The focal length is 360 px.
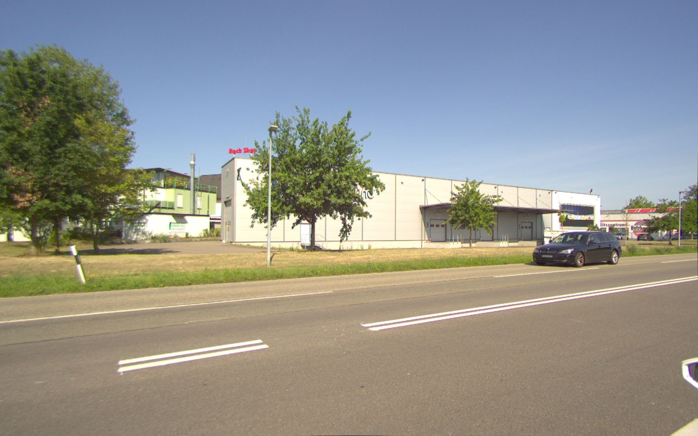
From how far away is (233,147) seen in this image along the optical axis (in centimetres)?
3775

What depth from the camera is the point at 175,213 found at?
45051 millimetres

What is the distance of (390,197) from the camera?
46122mm

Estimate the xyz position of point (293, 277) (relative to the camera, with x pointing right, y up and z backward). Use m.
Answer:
(-1.75, -1.65, -10.83)

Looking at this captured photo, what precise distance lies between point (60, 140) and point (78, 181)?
1813 mm

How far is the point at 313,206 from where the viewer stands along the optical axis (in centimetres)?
2070

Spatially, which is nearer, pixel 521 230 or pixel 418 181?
pixel 418 181

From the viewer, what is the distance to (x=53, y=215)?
21239 mm

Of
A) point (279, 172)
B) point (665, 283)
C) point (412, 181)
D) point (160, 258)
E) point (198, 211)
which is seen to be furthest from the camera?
point (198, 211)

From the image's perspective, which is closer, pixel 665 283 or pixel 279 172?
pixel 665 283

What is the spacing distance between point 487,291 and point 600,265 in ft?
30.7

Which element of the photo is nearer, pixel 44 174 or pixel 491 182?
pixel 44 174

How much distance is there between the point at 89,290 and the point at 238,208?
93.8ft

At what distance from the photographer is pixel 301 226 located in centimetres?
4001

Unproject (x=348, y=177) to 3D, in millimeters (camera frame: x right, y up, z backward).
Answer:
(-154, 2264, -19688)

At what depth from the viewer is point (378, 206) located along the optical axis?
45.2 meters

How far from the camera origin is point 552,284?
352 inches

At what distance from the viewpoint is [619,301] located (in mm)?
6951

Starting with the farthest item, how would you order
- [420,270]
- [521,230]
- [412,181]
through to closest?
[521,230]
[412,181]
[420,270]

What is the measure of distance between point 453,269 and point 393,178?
34.2 m

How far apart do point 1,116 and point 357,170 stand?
15811mm

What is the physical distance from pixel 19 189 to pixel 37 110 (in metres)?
4.99

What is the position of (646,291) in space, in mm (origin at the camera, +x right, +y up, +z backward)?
(6538, -1517, -7937)
